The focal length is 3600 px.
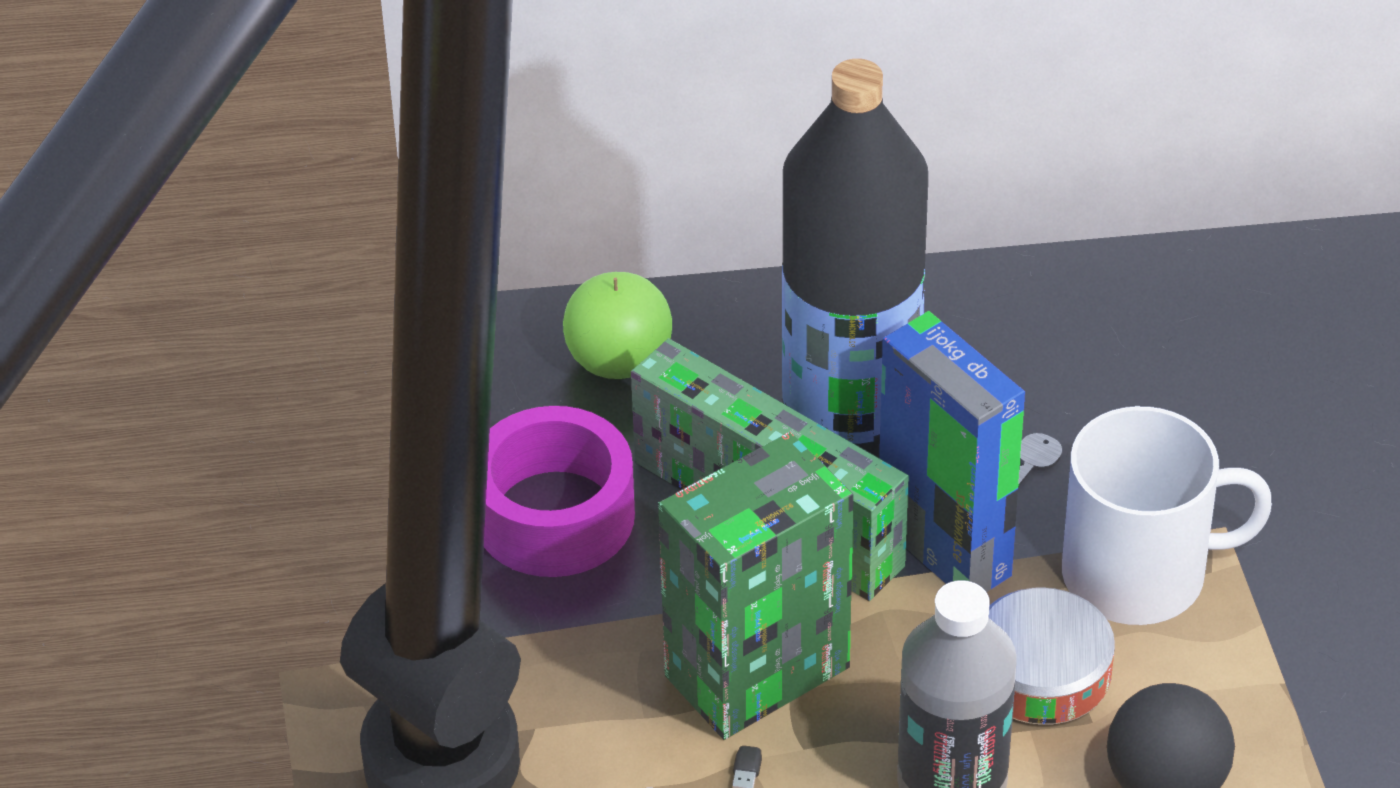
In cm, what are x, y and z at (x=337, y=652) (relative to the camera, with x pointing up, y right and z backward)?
(-21.7, -30.5, -302.2)

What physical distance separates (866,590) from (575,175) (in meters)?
0.530

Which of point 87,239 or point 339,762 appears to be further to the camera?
point 339,762

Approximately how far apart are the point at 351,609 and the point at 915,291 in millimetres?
985

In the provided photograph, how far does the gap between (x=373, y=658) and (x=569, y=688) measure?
6.84 inches

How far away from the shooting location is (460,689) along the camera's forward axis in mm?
2042

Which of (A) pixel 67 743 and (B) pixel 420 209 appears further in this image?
(A) pixel 67 743

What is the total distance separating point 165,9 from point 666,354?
2.363ft

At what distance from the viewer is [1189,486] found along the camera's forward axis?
2227 mm

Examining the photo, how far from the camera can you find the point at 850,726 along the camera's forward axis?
7.110 feet

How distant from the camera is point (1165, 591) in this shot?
219.8 cm

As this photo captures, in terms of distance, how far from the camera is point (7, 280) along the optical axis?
156.2cm

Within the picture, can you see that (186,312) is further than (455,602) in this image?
Yes

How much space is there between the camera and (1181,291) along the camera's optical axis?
241.6cm

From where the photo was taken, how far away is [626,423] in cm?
234.2

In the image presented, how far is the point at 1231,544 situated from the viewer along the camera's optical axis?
2227 millimetres

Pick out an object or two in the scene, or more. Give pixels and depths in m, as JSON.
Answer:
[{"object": "plug", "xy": [746, 766], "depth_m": 2.138}]

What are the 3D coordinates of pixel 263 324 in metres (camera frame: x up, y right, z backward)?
(0.064, -0.399, -3.288)
